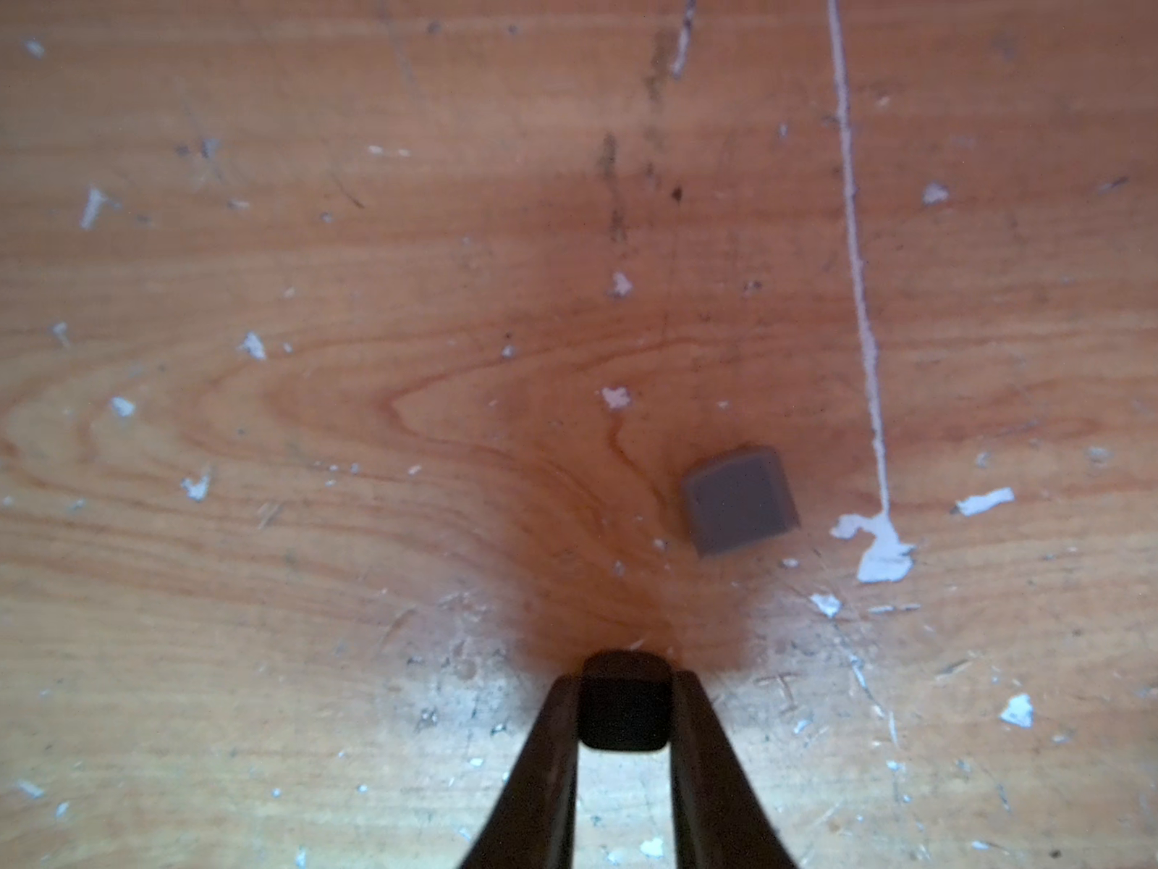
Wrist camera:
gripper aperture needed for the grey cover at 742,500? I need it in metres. Best guess: 0.019 m.
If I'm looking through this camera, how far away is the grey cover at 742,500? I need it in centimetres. 8.5 cm or so.
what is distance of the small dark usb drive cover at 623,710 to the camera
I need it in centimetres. Depth: 9.2 cm.
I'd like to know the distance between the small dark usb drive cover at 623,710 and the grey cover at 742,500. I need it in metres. Roughly 0.044 m in a straight line.
